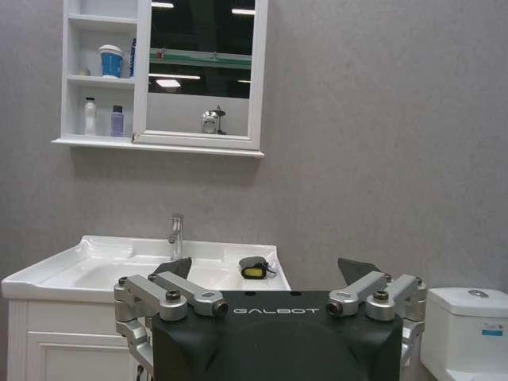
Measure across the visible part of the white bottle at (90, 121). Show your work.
Actual size ≈ 14.1 cm
Edge pixels: (90, 98), (90, 134)
Size in the image = 134 - 98 = 36 px
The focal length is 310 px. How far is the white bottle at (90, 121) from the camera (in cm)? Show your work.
Distance from the camera = focal length * actual size / size in the image = 310 * 14.1 / 36 = 121.4 cm
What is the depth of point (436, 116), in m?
1.282
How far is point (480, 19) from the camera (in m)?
1.251
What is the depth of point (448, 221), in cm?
131.6
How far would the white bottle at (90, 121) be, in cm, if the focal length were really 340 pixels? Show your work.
Distance from the camera = focal length * actual size / size in the image = 340 * 14.1 / 36 = 133.2 cm
